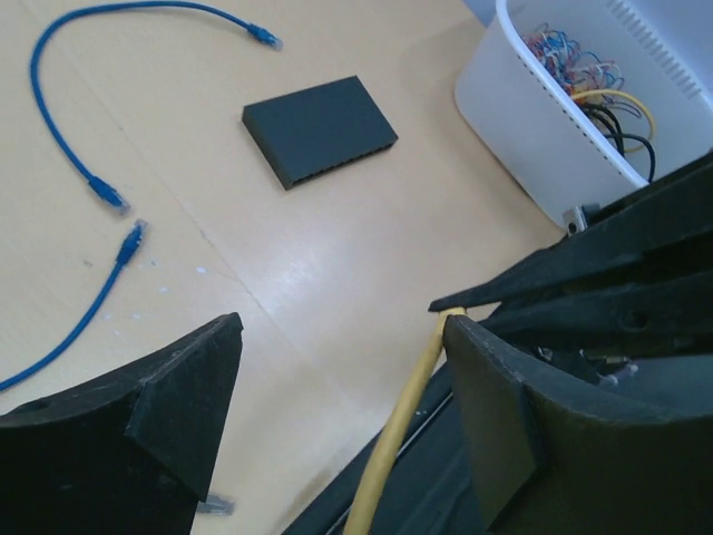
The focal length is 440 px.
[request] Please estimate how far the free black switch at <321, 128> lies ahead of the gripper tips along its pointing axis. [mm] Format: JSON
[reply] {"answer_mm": 355}
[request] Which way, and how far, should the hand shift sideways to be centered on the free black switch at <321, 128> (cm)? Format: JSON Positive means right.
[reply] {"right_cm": -3.6}
